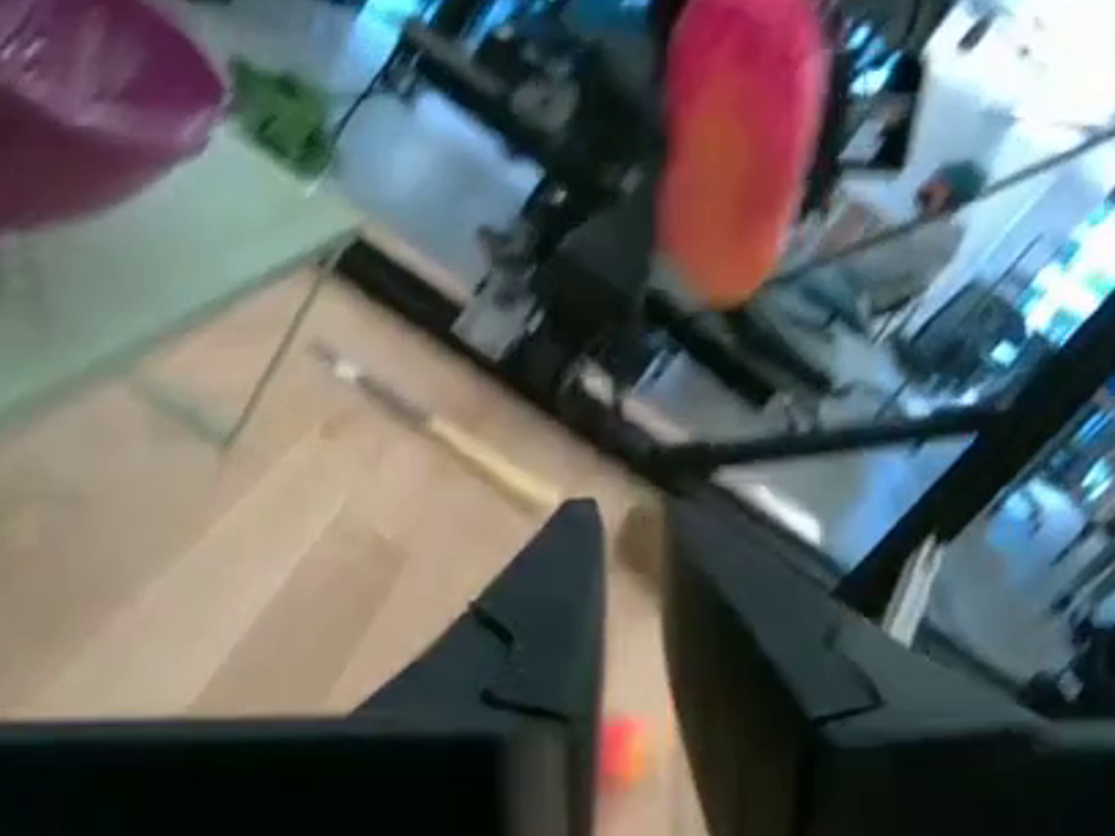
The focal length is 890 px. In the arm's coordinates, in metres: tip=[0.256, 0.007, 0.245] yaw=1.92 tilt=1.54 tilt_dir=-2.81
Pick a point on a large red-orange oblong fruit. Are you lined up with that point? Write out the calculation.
Large red-orange oblong fruit: at (744, 69)
Where the gripper would land if lowered vertically: below the picture
Offset right in the picture ≈ 0.021 m
Offset up in the picture ≈ 0.209 m
Picture right, in the arm's axes = (cos(yaw), sin(yaw)) = (cos(1.92), sin(1.92)) = (-0.342, 0.940)
Picture up, in the arm's axes = (-sin(yaw), cos(yaw)) = (-0.940, -0.342)
Move = offset right × picture right + offset up × picture up = 0.021 × (-0.342, 0.940) + 0.209 × (-0.940, -0.342) = (-0.204, -0.052) m
Target = tip + move = (0.256, 0.007) + (-0.204, -0.052) = (0.052, -0.045) m
Distance to move = √((-0.204)² + (-0.052)²) = 0.211 m
Lined up (within 0.02 m)? 0.211 ≥ 0.02, so no
